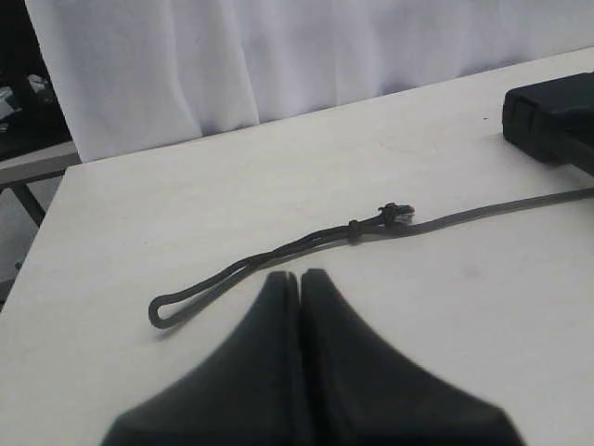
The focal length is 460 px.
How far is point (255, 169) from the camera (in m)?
0.571
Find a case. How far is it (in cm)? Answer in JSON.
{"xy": [552, 122], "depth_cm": 44.4}
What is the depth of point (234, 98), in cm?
65.2
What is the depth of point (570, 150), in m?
0.444
